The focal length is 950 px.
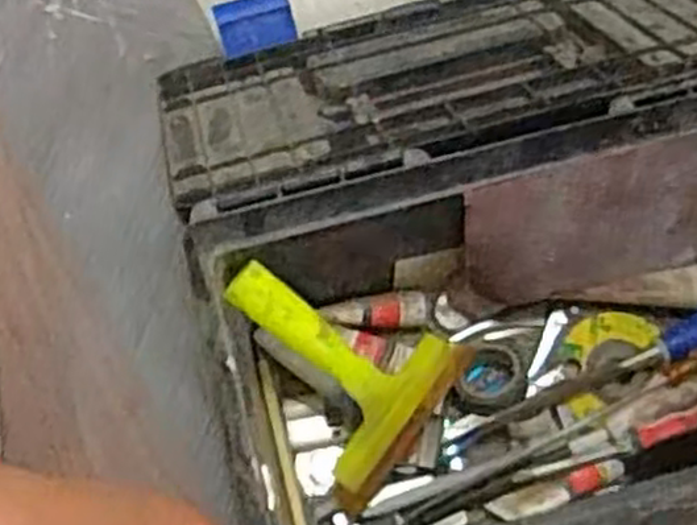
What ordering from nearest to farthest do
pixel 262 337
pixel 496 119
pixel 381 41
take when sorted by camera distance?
pixel 496 119 → pixel 262 337 → pixel 381 41

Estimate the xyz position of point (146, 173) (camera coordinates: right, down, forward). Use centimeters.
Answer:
(-14.2, -6.3, 66.6)

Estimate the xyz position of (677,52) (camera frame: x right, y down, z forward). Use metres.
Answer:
(0.203, -0.129, 0.579)

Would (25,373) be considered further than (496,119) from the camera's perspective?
Yes

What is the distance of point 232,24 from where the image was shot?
69.0 cm

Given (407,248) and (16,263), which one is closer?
(407,248)

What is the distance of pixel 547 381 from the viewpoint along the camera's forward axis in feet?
1.987

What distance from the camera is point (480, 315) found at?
0.631 metres

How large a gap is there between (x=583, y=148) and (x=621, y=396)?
0.545ft

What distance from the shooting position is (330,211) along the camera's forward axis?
1.707ft

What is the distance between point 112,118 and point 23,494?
16.23 inches

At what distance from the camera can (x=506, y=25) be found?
0.659 metres

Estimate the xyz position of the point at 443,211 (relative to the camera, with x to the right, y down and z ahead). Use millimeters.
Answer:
(55, -30, 551)

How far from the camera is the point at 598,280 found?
0.591 m

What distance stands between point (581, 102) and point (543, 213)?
2.64 inches

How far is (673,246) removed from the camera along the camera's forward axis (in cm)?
59.0

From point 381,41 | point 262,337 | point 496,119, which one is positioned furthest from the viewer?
point 381,41

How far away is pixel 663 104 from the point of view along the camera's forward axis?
529 millimetres

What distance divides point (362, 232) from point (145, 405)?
186 millimetres

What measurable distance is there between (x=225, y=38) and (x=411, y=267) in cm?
23.1

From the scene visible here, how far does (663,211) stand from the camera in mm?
574

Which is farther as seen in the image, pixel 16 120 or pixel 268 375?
pixel 16 120

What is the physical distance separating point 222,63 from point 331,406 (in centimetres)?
26.1
